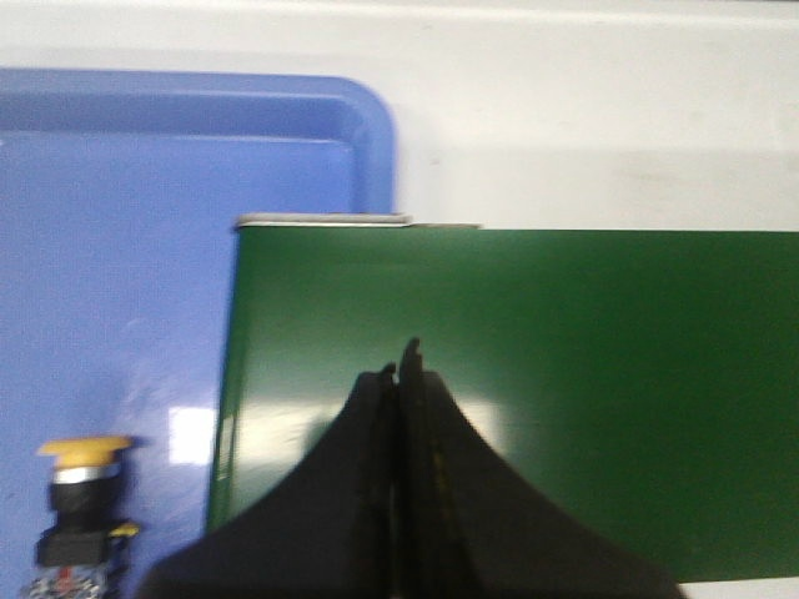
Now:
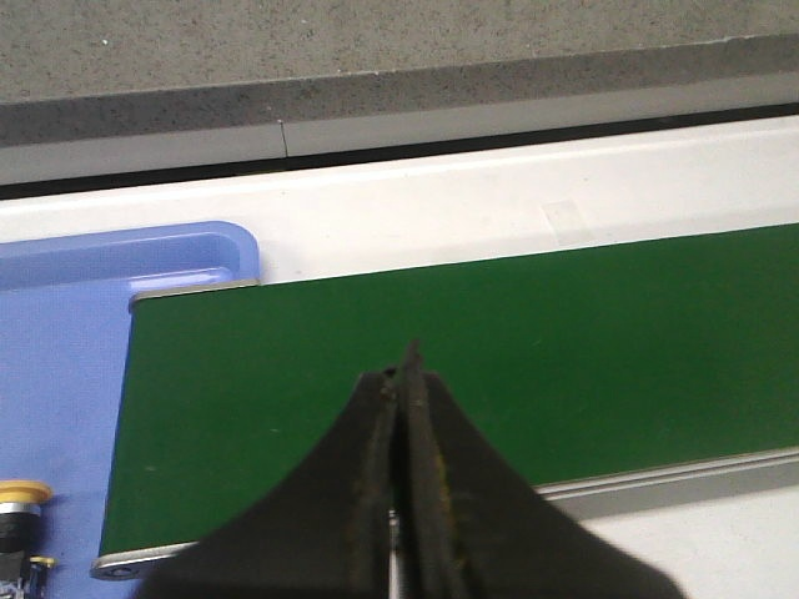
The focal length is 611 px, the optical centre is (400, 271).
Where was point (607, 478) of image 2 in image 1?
out of view
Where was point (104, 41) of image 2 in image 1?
out of view
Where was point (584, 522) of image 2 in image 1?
hidden
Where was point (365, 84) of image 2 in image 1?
out of view
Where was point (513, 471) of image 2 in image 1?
on the gripper
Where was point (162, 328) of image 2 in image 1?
[283, 272]
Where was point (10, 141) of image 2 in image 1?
out of view
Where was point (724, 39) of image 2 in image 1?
out of view
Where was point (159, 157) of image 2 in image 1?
out of view
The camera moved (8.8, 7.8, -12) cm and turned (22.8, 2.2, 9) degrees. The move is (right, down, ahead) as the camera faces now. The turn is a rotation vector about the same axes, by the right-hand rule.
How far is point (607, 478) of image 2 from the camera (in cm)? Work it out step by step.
Same point in image 1: out of view, so can't triangulate
Depth by eye ≈ 31.6 cm
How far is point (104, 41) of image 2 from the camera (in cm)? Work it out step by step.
Same point in image 1: out of view, so can't triangulate
Depth by eye ≈ 49.6 cm
